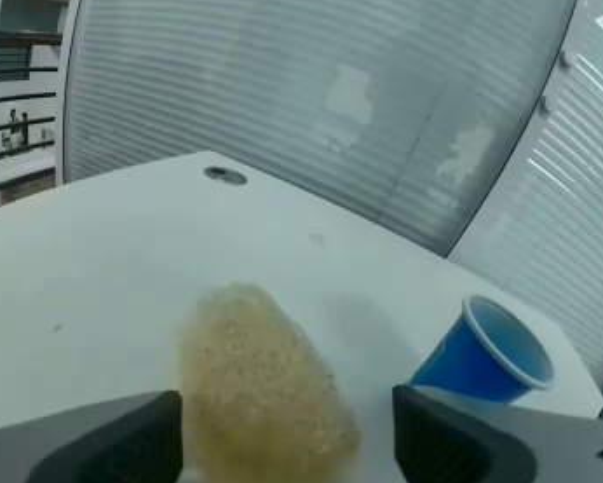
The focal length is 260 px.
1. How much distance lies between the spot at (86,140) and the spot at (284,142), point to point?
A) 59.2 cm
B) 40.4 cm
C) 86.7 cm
A) 59.2 cm
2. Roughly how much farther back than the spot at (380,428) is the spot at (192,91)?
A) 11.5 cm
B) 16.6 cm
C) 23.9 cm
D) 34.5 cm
D) 34.5 cm
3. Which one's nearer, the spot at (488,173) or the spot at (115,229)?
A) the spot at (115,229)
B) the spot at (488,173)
A) the spot at (115,229)
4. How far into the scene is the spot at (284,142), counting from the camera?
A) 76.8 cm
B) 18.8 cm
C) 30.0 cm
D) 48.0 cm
D) 48.0 cm
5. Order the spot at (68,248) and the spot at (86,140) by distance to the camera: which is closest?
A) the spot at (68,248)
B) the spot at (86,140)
A) the spot at (68,248)
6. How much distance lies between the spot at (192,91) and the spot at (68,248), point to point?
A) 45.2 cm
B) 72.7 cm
A) 45.2 cm
